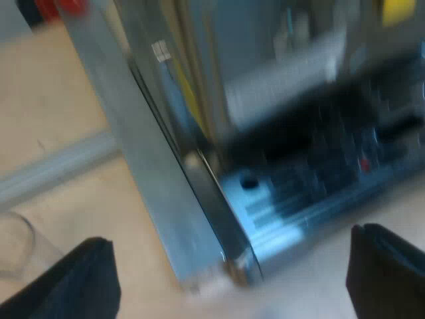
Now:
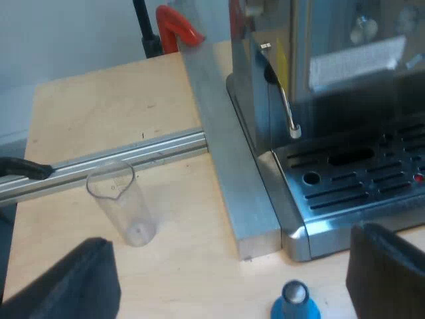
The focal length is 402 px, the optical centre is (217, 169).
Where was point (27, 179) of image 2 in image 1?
out of view
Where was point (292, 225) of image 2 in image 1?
[236, 247]
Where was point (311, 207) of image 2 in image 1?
[255, 221]
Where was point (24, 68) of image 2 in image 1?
out of view
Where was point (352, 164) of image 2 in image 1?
[290, 156]
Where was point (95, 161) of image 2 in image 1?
out of view
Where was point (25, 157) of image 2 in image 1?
out of view
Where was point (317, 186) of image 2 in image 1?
[257, 191]
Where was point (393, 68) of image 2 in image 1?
[334, 78]
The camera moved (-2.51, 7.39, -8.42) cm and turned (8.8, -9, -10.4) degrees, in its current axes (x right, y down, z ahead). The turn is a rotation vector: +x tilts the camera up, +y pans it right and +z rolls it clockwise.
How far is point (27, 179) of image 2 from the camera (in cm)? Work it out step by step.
Match in image 1: out of view, so can't triangulate
Depth by eye ≈ 57.1 cm
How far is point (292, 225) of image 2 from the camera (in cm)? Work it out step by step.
Match in image 1: (236, 247)
Lens distortion: small
Without the rotation = (236, 247) rotated by (-8.8, 9, 10.4) degrees = (281, 324)
Shift in y = 324 - 225 = 99 px
Pixels from centre = 324 - 169 = 155 px
Depth = (focal length × move down - pixels from centre × move ahead) / shift = (402 × 7.39 - 155 × (-8.42)) / 99 = (2970.78 - (-1305.1)) / 99 = 4275.88 / 99 = 43.2 cm
